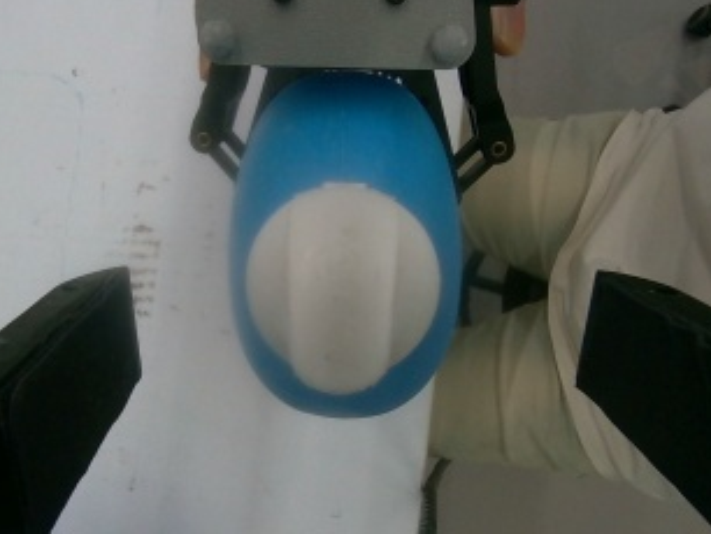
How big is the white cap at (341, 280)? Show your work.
Actual span ≈ 3.6 cm
Endpoints: (280, 212), (407, 354)
Span in the image = √((407 - 280)² + (354 - 212)²) = 191 px
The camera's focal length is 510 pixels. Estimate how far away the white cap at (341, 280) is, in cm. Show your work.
Distance = focal length × actual span / span in the image = 510 × 3.6 / 191 = 9.6 cm
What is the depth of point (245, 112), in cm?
39.6
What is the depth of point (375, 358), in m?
0.091
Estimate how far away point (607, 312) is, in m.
0.090
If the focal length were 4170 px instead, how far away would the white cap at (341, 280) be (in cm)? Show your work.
Distance = focal length × actual span / span in the image = 4170 × 3.6 / 191 = 78.6 cm
